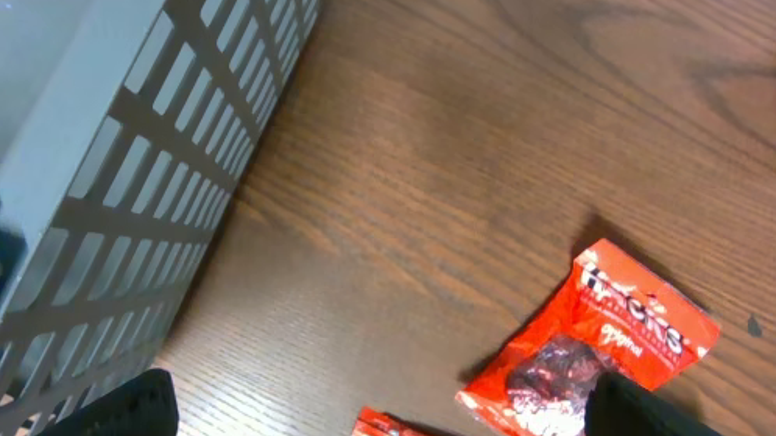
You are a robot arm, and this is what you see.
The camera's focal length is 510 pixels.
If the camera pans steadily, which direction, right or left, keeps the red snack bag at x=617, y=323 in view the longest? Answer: right
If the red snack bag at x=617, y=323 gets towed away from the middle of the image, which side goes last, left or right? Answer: left
